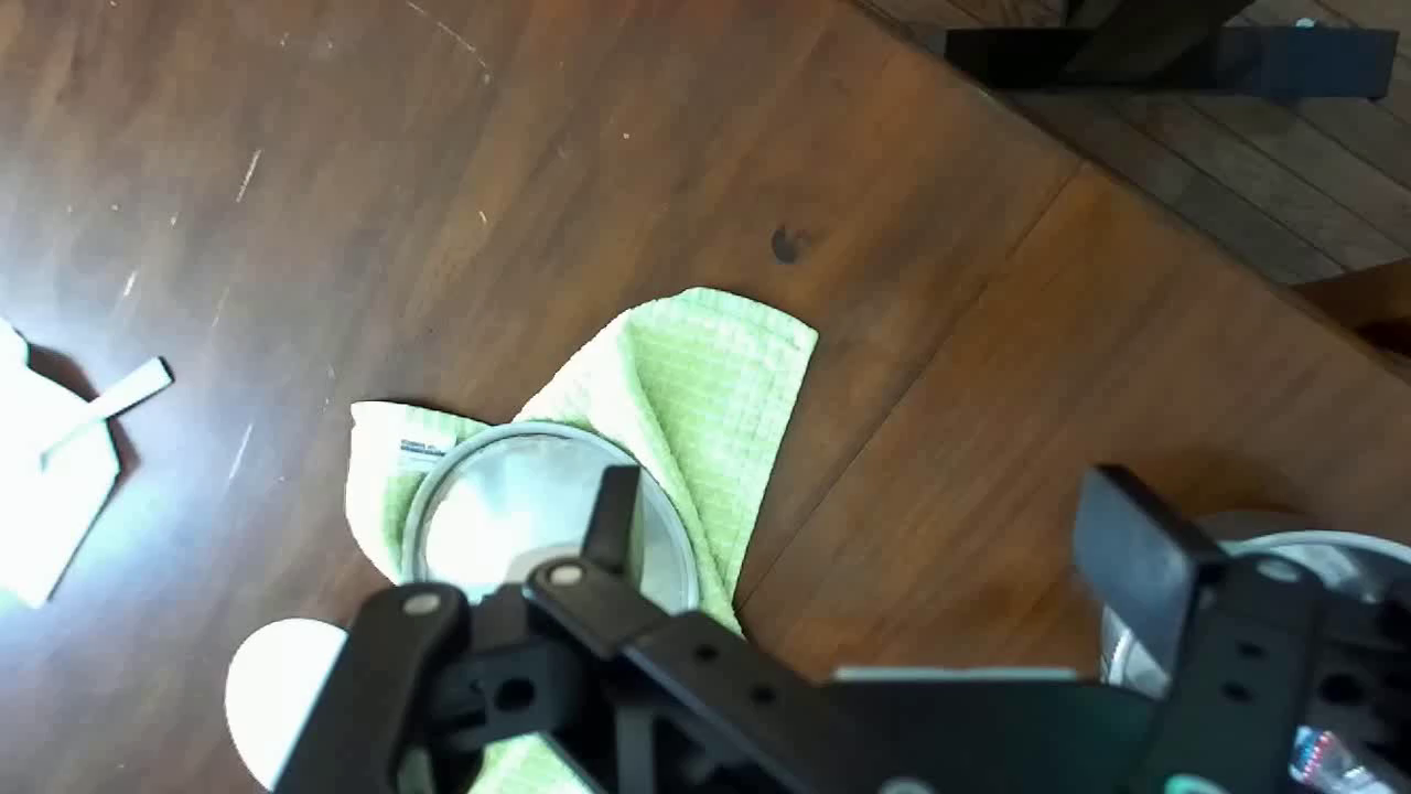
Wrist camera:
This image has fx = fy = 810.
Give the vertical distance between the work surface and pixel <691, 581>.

2.6 cm

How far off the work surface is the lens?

43.7 cm

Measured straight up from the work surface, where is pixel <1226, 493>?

0.0 cm

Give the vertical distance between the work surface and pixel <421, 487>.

1.8 cm

